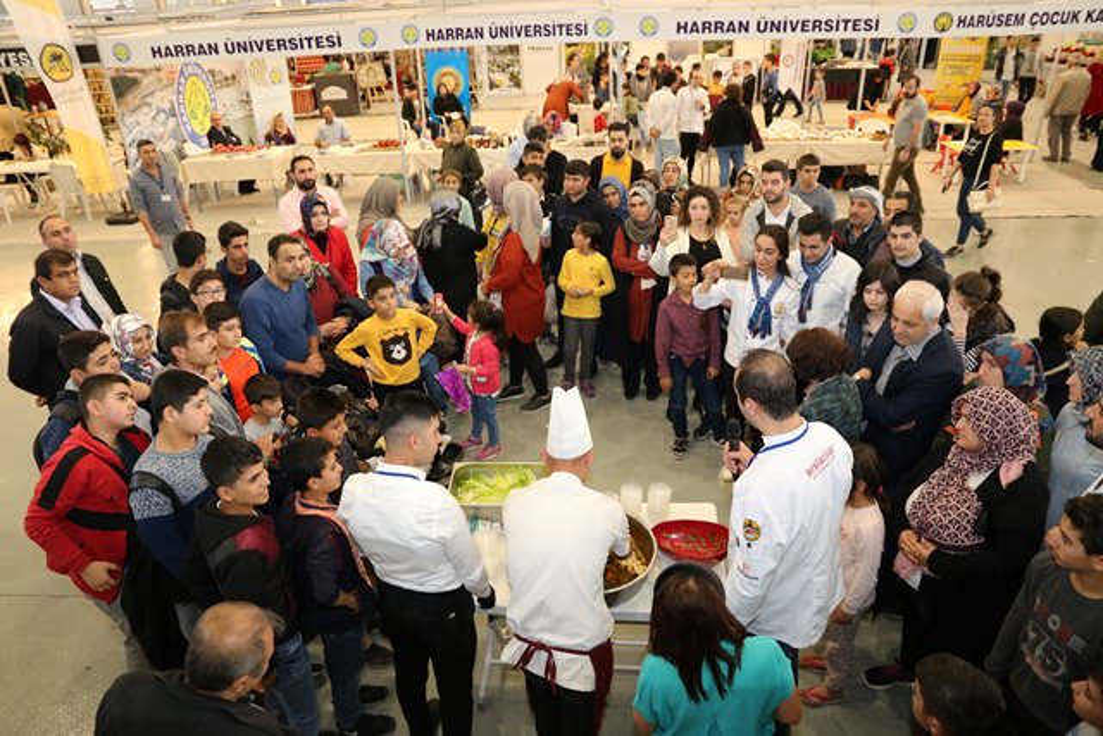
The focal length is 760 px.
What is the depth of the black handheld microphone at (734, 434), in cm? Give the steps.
Edge pixels: (733, 417), (733, 451)
Real size across the view: about 13.2 cm
Size in the image = 451 - 417 = 34 px
Depth = focal length * real size / size in the image = 760 * 13.2 / 34 = 295.1 cm
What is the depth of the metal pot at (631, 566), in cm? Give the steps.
Edge pixels: (644, 524), (609, 607)
Real size across the view: about 35.3 cm
Size in the image = sqrt((644 - 609)^2 + (607 - 524)^2) = 90 px
Depth = focal length * real size / size in the image = 760 * 35.3 / 90 = 298.1 cm
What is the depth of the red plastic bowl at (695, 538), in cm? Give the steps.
Edge pixels: (652, 533), (728, 542)
Real size across the view: about 31.5 cm
Size in the image = sqrt((728 - 652)^2 + (542 - 533)^2) = 77 px
Depth = focal length * real size / size in the image = 760 * 31.5 / 77 = 310.9 cm
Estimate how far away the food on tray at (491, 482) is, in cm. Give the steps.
Edge pixels: (454, 492), (536, 478)
Real size across the view: about 38.7 cm
Size in the image = sqrt((536 - 454)^2 + (492 - 478)^2) = 83 px
Depth = focal length * real size / size in the image = 760 * 38.7 / 83 = 354.4 cm
